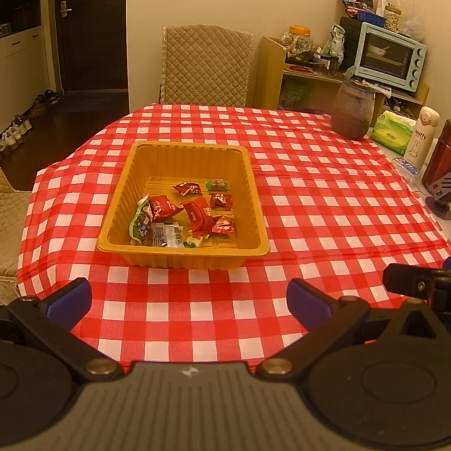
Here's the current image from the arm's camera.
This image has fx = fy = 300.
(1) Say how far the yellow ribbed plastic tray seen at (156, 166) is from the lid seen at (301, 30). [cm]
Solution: Approximately 124.3 centimetres
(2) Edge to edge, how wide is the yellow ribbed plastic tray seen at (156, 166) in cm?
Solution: Approximately 21.4 centimetres
